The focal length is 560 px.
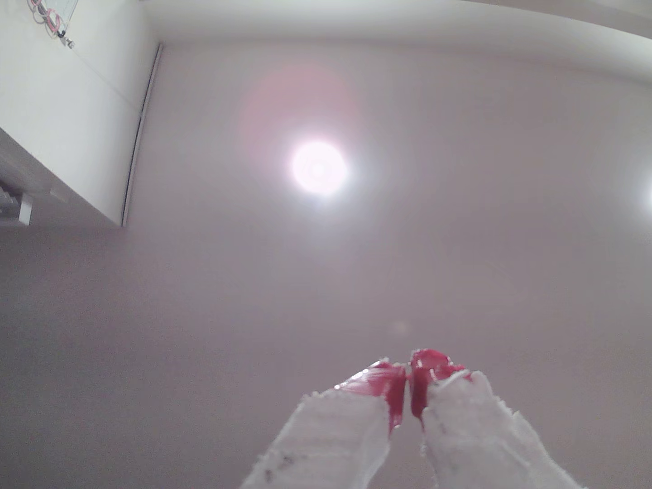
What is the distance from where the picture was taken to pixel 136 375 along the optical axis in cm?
175.3

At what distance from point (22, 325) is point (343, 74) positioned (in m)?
1.544

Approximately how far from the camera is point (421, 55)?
77.11 inches

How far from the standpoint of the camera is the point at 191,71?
78.00 inches

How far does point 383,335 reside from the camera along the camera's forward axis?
1.750m

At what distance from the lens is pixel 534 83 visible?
1924 millimetres

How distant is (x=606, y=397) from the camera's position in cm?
166.6

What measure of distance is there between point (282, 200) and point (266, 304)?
34.8 centimetres

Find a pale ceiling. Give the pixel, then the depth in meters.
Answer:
[422, 258], 1.798 meters

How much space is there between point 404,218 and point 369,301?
297mm

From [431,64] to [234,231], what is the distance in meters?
0.936

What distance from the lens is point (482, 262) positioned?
178.7 cm

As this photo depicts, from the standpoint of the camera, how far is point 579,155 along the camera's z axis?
1.858 metres

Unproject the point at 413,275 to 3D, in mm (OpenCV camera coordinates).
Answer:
(279, 101, 1786)

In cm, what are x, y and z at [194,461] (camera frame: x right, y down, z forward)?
(-44.6, 71.5, 168.5)
